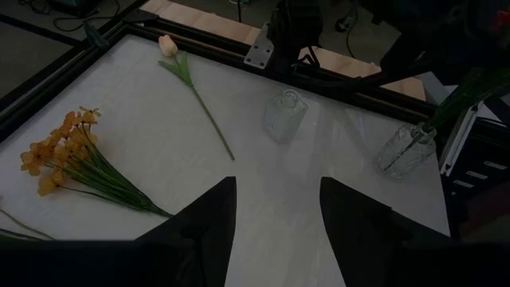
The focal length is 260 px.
The hand-frame displacement from the fingertips to the slim green stem at [14, 220] is 32 cm to the left, 15 cm down and 18 cm forward.
